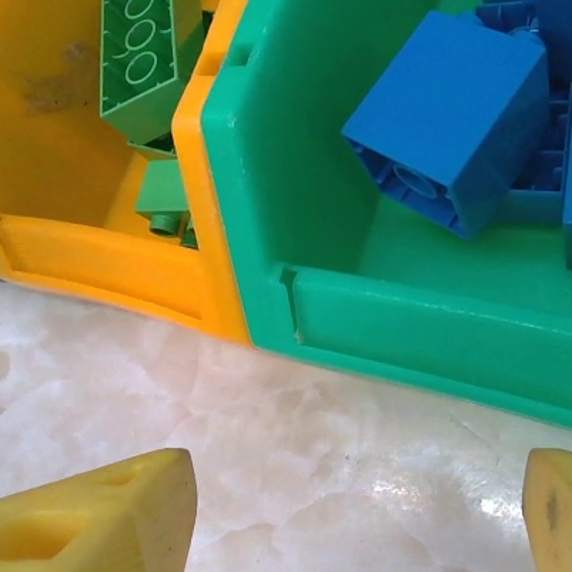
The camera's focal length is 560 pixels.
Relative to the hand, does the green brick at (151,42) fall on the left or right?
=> left
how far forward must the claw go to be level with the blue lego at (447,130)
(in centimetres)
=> about 5.4 centimetres
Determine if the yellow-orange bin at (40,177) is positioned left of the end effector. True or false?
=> true
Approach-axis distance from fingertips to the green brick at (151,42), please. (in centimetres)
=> about 13.8 centimetres
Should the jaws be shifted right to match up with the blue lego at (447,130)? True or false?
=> true
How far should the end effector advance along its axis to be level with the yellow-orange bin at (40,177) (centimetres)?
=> about 13.3 centimetres
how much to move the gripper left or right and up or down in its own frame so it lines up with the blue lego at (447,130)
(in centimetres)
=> right by 1.9 centimetres / up by 4.6 centimetres
